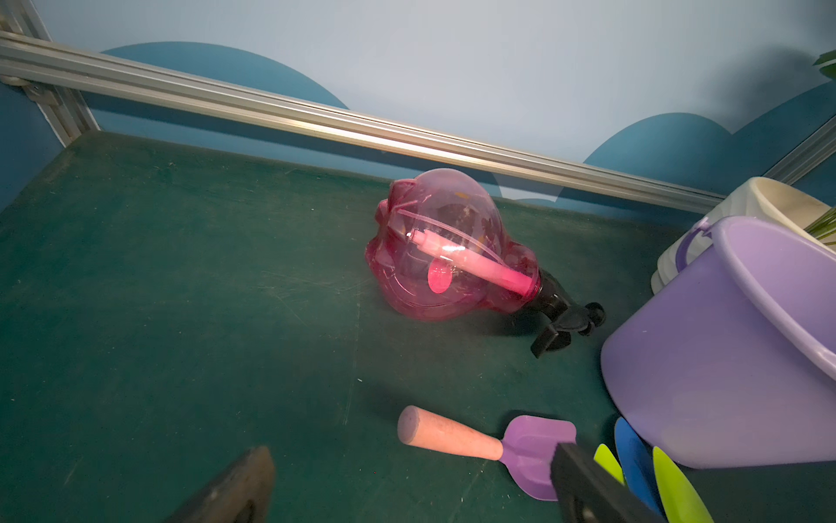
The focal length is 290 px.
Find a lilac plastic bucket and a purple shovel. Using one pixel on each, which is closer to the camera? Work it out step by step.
Lilac plastic bucket: pixel (718, 364), depth: about 23.4 cm
Purple shovel: pixel (527, 447), depth: about 27.4 cm
Comparison: 23.4 < 27.4
Closer to the camera: lilac plastic bucket
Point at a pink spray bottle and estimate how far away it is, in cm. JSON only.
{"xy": [445, 260], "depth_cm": 25.2}
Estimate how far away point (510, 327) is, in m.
0.36
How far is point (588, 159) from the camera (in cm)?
51.7
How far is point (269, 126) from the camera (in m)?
0.38
